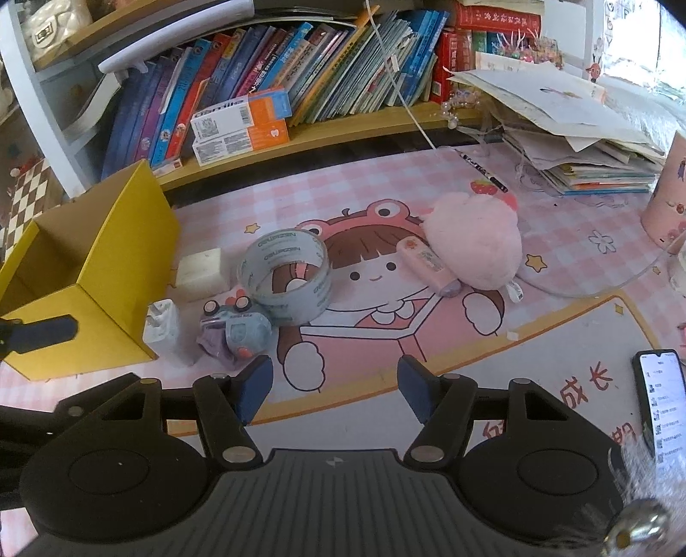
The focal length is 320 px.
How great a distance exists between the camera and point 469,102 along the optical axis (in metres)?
0.45

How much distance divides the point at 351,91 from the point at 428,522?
535mm

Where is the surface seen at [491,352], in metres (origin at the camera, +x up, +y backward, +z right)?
(-0.054, -0.233, 0.130)

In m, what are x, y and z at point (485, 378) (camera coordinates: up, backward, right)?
(-0.072, -0.221, 0.118)

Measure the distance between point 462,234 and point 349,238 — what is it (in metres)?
0.13

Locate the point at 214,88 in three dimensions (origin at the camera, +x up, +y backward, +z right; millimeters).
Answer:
(303, -400, -181)

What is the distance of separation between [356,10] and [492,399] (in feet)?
1.91

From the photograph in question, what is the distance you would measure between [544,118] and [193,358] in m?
0.42

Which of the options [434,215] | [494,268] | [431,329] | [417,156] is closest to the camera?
[494,268]

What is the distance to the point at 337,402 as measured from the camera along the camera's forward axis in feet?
0.75

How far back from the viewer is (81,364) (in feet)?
0.84

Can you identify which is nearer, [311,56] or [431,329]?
[431,329]

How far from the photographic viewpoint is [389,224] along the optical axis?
1.137ft

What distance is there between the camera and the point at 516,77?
1.120 feet

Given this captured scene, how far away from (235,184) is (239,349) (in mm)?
321

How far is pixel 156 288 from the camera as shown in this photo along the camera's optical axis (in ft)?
1.02

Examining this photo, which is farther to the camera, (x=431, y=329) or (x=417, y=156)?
(x=417, y=156)

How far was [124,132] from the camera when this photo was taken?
1.326 ft

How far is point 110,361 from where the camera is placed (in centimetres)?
26.0

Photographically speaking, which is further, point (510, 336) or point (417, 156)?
point (417, 156)

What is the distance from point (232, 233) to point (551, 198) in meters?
0.42

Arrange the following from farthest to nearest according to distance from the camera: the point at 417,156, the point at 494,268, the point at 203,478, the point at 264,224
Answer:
the point at 417,156 > the point at 264,224 > the point at 494,268 > the point at 203,478

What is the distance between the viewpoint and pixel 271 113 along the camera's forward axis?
40.2 centimetres
